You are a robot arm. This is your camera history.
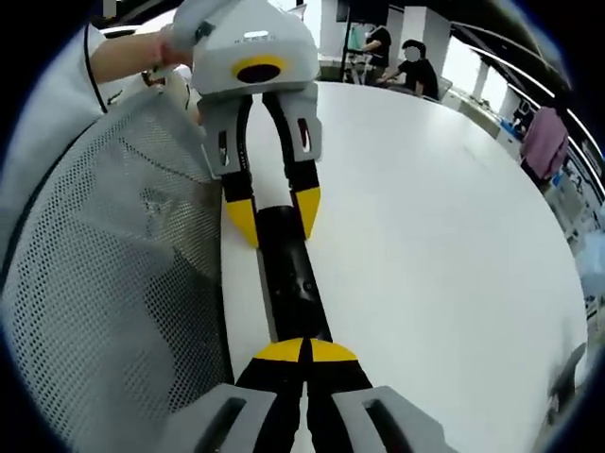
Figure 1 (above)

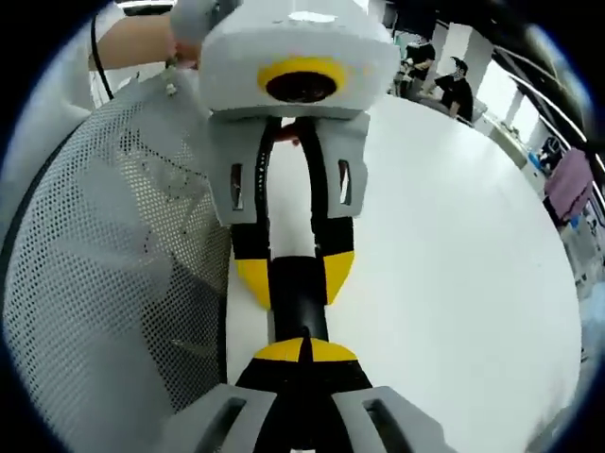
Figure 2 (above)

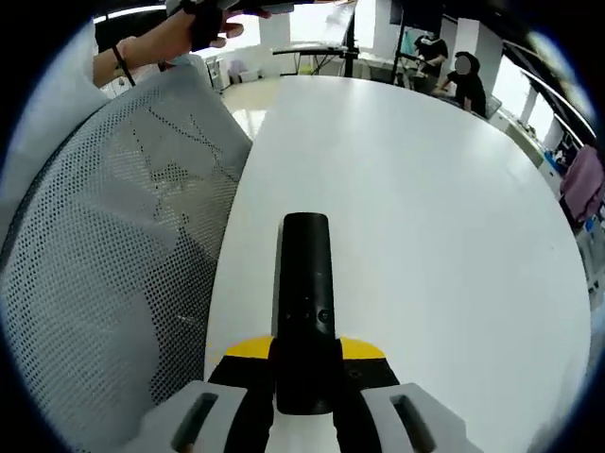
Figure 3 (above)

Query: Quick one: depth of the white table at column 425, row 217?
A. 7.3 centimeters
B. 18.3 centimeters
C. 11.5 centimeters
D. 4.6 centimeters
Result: B
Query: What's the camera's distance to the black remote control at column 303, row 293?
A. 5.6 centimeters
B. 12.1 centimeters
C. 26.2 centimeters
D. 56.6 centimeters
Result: B
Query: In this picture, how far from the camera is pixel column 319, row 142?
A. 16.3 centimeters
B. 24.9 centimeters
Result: B
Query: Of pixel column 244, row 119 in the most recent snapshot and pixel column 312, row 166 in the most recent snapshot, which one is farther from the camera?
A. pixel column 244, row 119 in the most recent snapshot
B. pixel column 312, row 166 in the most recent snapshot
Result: A
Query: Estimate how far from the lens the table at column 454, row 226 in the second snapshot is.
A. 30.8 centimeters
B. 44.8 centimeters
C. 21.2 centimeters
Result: C
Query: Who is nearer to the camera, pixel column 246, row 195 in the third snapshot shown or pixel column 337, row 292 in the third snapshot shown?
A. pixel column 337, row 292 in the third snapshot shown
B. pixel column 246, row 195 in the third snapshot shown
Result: A
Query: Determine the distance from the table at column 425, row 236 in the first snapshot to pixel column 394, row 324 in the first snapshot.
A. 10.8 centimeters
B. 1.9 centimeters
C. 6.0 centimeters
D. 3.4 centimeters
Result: A
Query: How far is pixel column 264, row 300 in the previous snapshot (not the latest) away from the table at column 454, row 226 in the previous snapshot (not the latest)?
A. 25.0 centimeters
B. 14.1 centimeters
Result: A
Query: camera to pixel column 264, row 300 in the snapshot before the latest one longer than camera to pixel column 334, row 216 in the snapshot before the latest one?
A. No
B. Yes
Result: B
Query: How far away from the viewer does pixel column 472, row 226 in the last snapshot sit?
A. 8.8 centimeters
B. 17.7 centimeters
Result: B
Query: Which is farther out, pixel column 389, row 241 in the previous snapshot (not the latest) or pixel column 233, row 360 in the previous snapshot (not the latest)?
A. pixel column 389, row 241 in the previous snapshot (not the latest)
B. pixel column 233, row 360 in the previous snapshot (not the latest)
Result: A
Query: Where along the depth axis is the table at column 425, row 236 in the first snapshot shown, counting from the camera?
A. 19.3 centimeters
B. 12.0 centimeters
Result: A
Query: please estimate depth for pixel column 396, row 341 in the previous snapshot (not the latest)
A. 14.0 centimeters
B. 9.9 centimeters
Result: A
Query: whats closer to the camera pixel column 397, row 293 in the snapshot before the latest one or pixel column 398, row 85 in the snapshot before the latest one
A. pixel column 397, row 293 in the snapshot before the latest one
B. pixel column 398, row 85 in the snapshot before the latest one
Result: A
